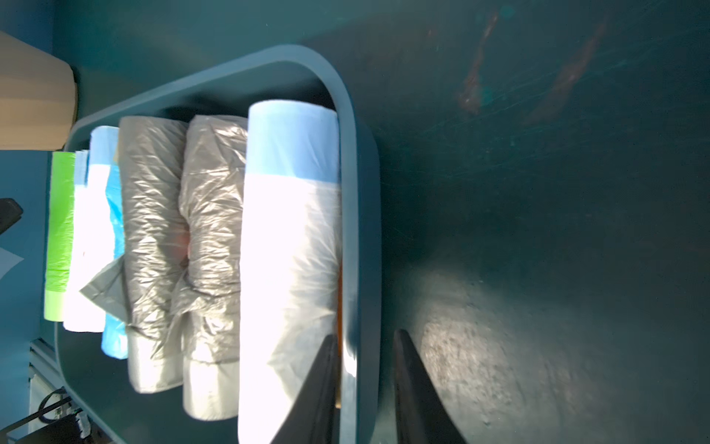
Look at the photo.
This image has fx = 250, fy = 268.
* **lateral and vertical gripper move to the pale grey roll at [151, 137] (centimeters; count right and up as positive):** [-12, 6]
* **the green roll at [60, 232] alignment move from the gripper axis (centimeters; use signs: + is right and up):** [-28, -3]
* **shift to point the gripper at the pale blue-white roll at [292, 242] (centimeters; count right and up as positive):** [-3, 3]
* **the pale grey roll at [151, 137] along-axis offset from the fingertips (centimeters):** 9
